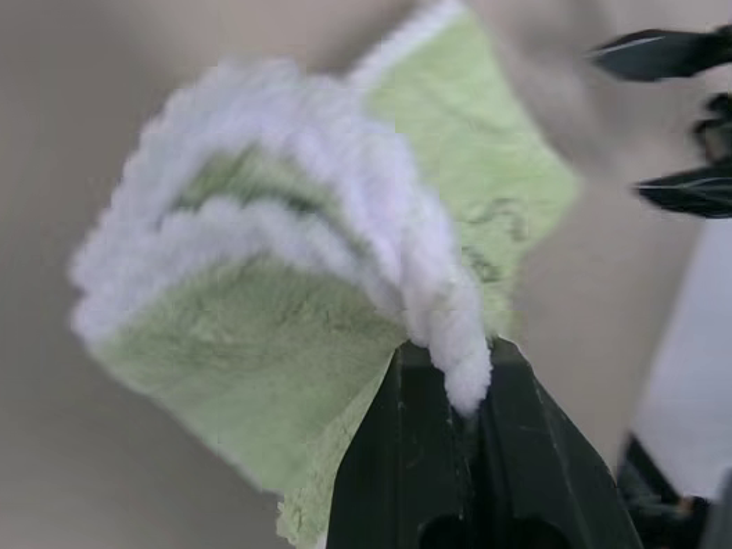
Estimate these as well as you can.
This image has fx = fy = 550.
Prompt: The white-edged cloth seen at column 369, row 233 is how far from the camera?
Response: The white-edged cloth seen at column 369, row 233 is at a depth of 2.9 in.

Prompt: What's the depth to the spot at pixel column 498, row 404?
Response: The spot at pixel column 498, row 404 appears at a camera distance of 2.7 in.

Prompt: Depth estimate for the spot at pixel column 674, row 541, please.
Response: The range from the camera to the spot at pixel column 674, row 541 is 12.7 in.

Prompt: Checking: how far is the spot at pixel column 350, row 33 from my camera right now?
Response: The spot at pixel column 350, row 33 has a depth from the camera of 8.9 in.

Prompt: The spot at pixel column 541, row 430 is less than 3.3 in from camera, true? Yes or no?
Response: yes

